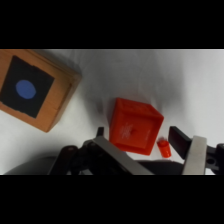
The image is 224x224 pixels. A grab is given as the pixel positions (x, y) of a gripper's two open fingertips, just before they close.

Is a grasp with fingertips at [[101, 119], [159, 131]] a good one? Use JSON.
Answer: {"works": true}

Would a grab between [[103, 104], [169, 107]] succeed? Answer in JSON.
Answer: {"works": true}

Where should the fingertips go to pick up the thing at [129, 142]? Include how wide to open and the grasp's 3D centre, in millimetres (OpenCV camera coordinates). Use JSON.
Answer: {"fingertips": [[99, 118], [164, 125]], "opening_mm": 90, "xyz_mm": [27, 12, 166]}

